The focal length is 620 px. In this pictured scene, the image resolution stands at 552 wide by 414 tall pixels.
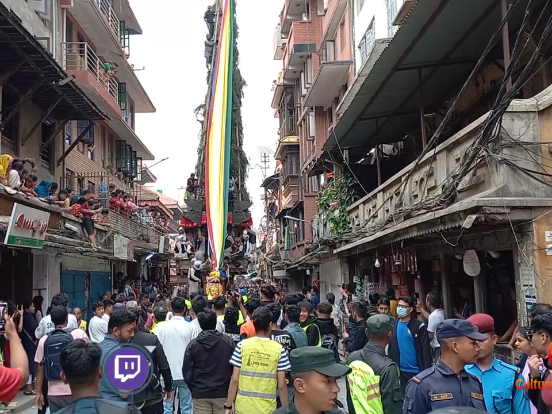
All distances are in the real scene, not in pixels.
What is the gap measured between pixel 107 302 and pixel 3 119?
7.80 meters

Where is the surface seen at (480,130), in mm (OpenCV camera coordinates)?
(2763, -1038, 8503)

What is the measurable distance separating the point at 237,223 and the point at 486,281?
6.58 m

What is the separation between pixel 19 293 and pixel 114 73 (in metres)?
14.5

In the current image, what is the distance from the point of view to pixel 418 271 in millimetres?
13955

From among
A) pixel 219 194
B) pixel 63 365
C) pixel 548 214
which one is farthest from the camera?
pixel 219 194

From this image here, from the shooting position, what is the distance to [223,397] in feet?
22.4

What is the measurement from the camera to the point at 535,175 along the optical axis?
324 inches

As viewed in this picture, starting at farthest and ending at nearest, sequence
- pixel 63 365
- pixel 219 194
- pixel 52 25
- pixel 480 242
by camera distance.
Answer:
pixel 52 25 > pixel 219 194 > pixel 480 242 > pixel 63 365

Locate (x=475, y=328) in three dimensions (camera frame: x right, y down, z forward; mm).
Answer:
(1405, 859, 4436)

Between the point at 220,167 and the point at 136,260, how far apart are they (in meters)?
19.4

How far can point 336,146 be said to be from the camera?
1968 centimetres

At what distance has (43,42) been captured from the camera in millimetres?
20043

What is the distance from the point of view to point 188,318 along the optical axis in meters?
11.5

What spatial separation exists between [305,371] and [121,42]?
91.0 ft

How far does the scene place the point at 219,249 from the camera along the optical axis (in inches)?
524

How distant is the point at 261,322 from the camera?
6.33 meters

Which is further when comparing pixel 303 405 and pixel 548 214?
pixel 548 214

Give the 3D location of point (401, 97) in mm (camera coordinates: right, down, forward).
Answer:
(2945, -2582, 14761)

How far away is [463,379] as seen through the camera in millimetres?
4248

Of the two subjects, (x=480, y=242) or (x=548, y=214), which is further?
(x=480, y=242)

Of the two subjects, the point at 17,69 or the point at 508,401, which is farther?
the point at 17,69

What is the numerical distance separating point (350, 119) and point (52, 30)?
11.1m
